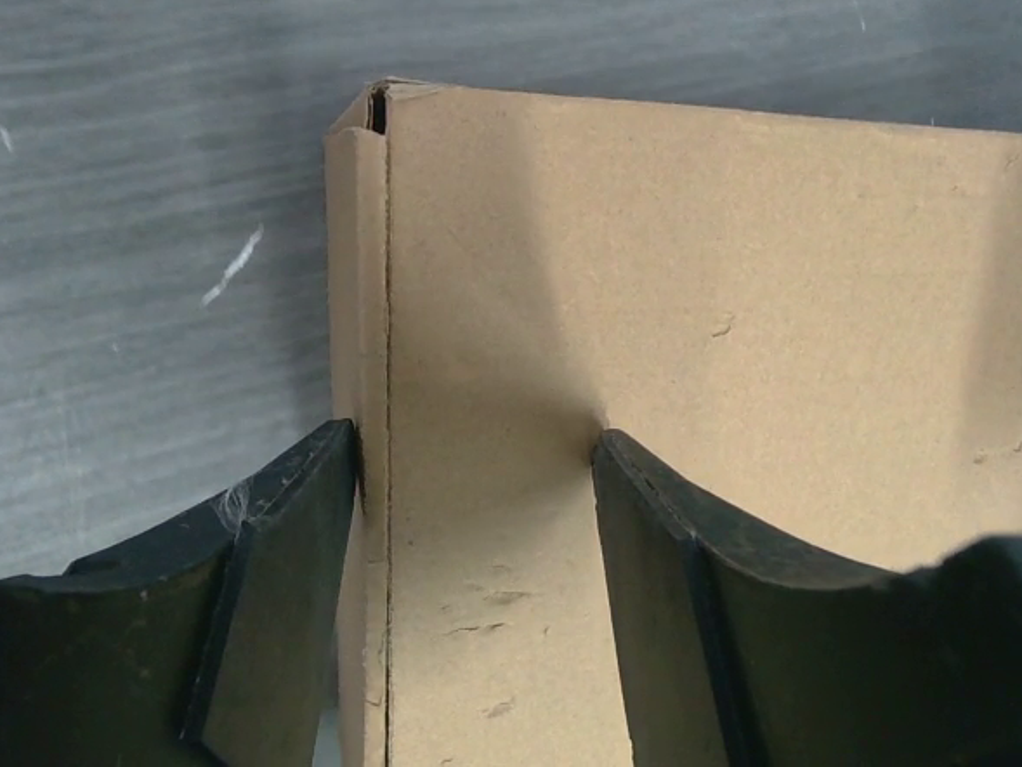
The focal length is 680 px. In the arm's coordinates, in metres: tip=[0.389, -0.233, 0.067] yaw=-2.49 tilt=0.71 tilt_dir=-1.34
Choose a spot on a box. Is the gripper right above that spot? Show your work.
Box: at (788, 299)
Going straight down, the gripper lands at: (469, 430)
Gap right in the image ≈ 0.074 m
Gap up in the image ≈ 0.028 m
Image right, in the arm's axes = (cos(yaw), sin(yaw)) = (cos(-2.49), sin(-2.49)) = (-0.795, -0.606)
Image up, in the arm's axes = (-sin(yaw), cos(yaw)) = (0.606, -0.795)
Move = gap right × image right + gap up × image up = 0.074 × (-0.795, -0.606) + 0.028 × (0.606, -0.795) = (-0.042, -0.067) m
Target = tip + move = (0.389, -0.233) + (-0.042, -0.067) = (0.347, -0.300) m
Distance to move = √((-0.042)² + (-0.067)²) = 0.079 m
Lined up (within 0.02 m)? 0.079 ≥ 0.02, so no
